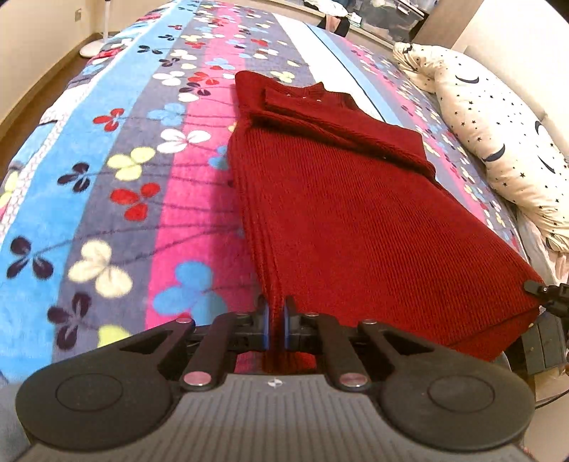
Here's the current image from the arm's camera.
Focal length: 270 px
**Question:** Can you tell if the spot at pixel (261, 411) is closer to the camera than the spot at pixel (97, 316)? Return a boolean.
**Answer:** true

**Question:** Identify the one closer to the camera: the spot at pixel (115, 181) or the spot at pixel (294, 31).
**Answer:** the spot at pixel (115, 181)

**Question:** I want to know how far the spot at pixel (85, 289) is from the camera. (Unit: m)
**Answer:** 0.215 m

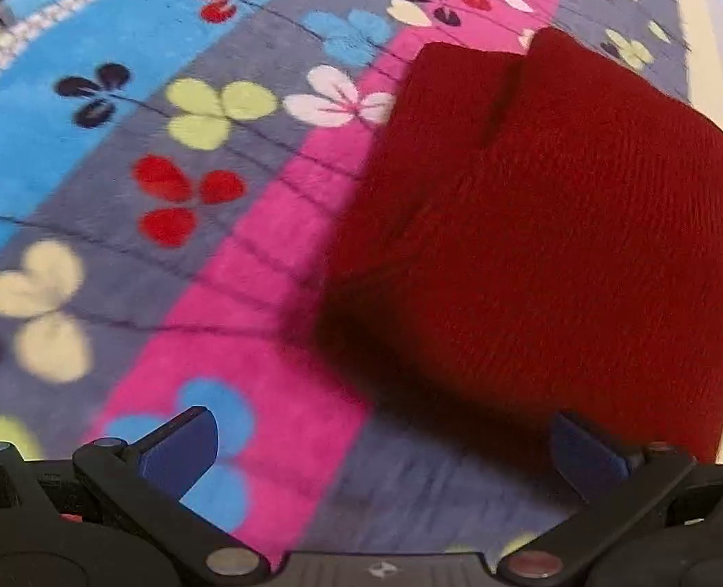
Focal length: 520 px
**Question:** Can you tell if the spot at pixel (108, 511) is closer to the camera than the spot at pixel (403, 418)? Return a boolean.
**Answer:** true

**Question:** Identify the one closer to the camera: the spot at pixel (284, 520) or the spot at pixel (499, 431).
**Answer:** the spot at pixel (284, 520)

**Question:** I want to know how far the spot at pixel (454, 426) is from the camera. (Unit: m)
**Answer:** 0.270 m

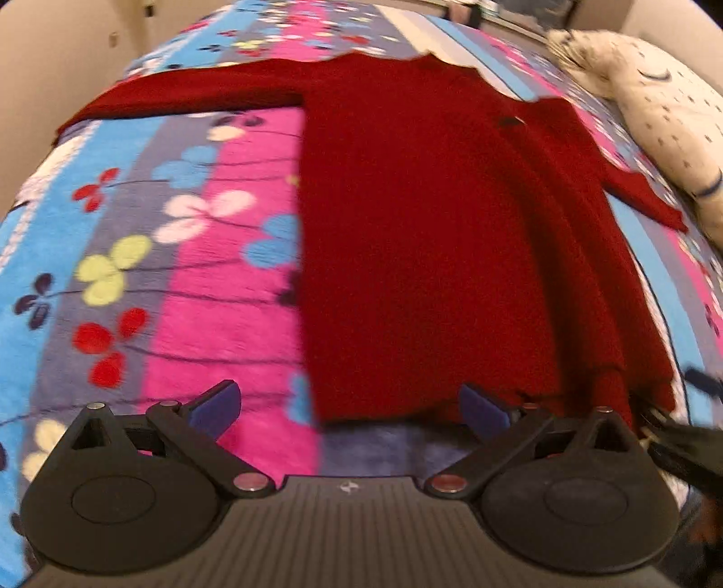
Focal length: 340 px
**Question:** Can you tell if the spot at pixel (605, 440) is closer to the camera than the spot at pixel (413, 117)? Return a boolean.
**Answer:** true

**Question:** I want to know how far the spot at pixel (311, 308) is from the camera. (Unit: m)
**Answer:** 0.224 m

